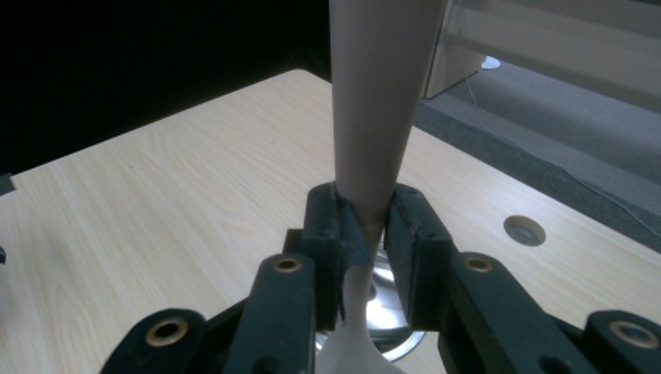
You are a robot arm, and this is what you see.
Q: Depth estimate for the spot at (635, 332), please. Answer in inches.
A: 2.3
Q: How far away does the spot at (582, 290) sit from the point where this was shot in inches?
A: 14.2
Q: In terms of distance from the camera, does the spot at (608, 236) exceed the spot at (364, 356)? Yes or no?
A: yes
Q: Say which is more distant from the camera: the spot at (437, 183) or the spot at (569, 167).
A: spot at (569, 167)
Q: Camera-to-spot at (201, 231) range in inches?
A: 16.2
